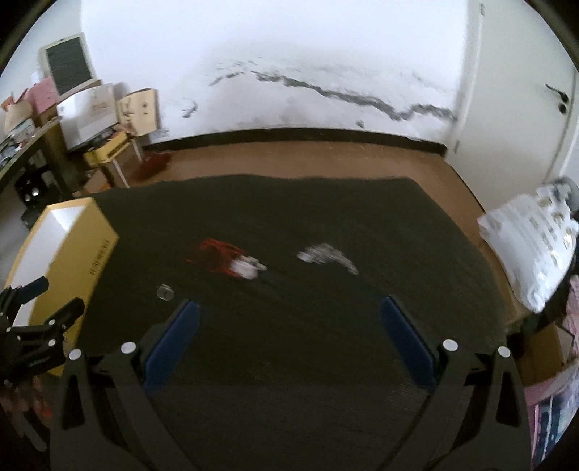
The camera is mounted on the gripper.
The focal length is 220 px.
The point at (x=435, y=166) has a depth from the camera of 1.344 meters.
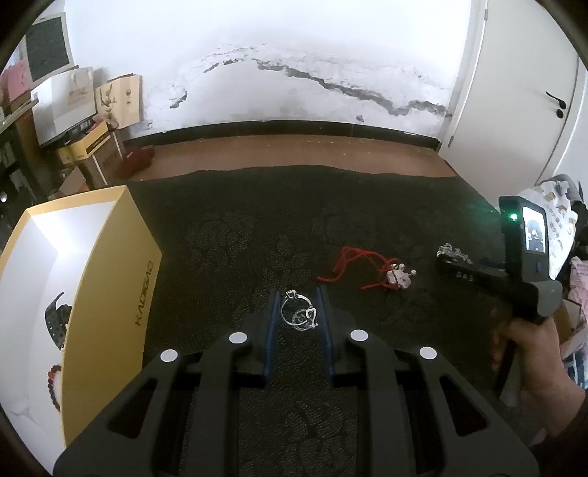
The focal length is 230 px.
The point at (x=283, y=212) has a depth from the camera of 0.306 meters.
